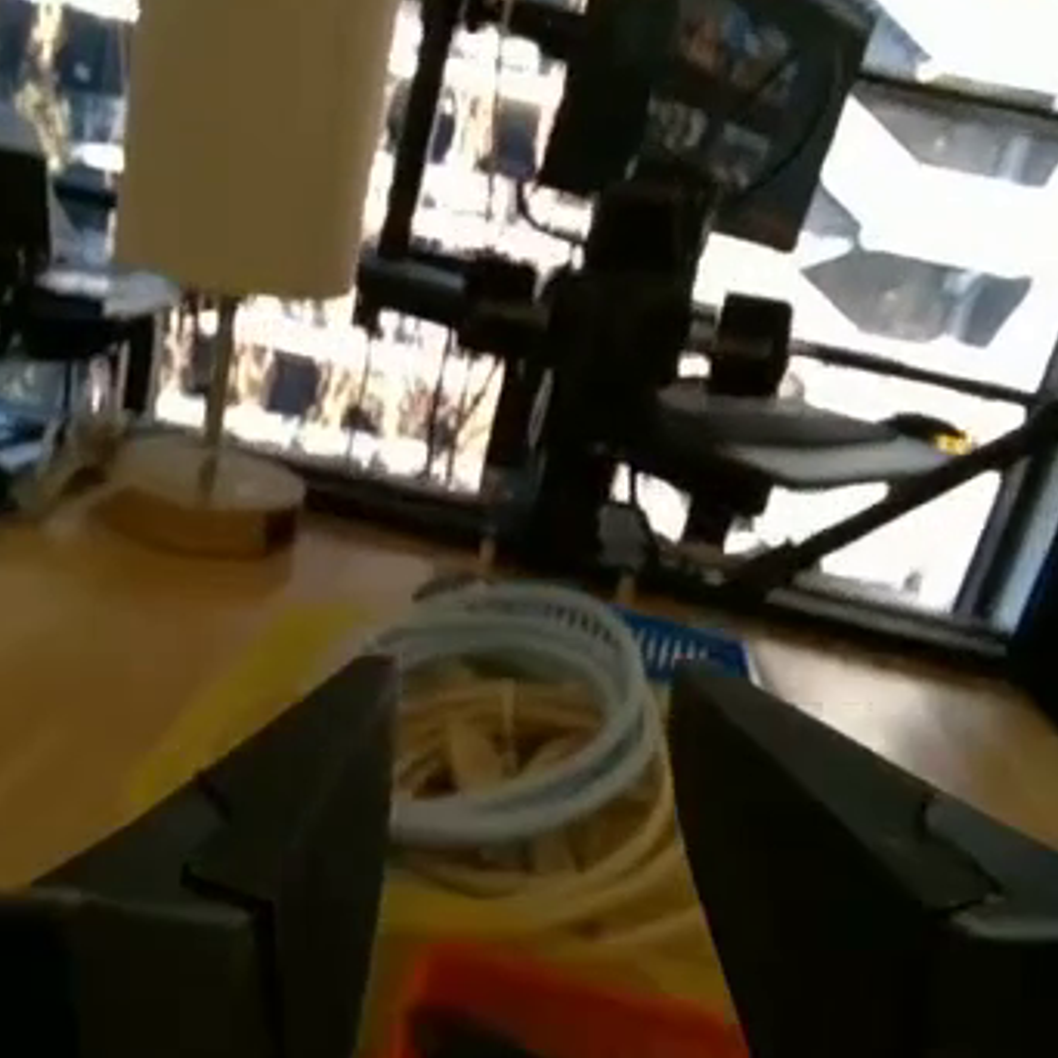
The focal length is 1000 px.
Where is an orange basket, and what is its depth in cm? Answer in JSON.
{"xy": [595, 1028], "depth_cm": 27.0}
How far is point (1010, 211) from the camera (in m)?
3.123
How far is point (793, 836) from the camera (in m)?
0.076
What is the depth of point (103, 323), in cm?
231.7
